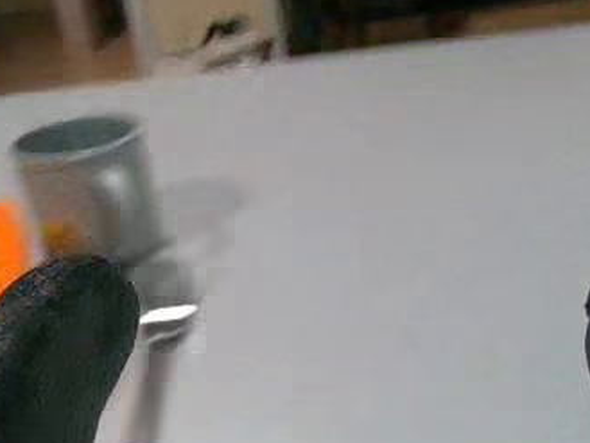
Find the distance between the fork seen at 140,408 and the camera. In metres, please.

0.329 m

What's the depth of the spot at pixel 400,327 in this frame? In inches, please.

14.4 in

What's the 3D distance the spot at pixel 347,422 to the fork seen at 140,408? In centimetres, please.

9.4 cm

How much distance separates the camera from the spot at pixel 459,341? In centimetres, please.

34.9 cm

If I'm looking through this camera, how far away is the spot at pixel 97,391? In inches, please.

3.4 in

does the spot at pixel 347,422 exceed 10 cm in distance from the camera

yes

